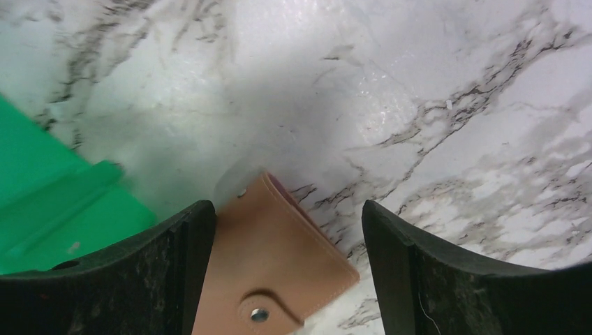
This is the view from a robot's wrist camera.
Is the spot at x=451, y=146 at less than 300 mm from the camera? Yes
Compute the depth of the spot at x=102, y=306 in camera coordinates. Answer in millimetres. Approximately 65 mm.
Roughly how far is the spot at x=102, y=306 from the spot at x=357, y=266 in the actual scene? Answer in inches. Roughly 5.5 in.
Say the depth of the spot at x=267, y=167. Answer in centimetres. Looks like 15.7 cm.
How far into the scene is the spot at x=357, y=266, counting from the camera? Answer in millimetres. Around 179 mm.
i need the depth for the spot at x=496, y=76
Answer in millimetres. Around 145 mm.
